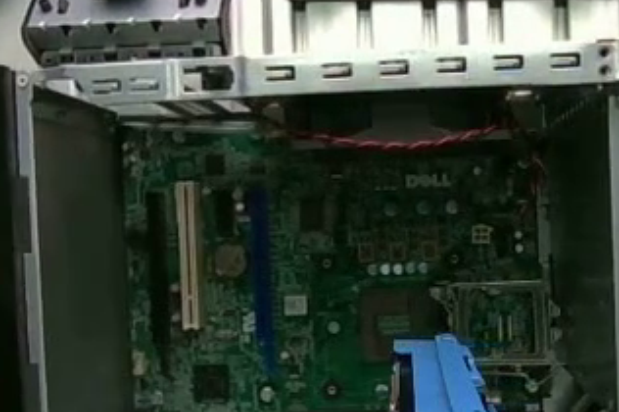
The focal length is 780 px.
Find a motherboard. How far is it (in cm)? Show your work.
Position in the image: (288, 256)
Edge pixels: (132, 328), (551, 316)
Size in the image = √((551 − 132)² + (328 − 316)²) = 419 px
Physical size ≈ 24.6 cm
Distance = focal length × physical size / size in the image = 780 × 24.6 / 419 = 45.8 cm
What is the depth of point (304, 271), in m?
0.457
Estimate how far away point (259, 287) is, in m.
0.454
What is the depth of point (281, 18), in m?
0.474
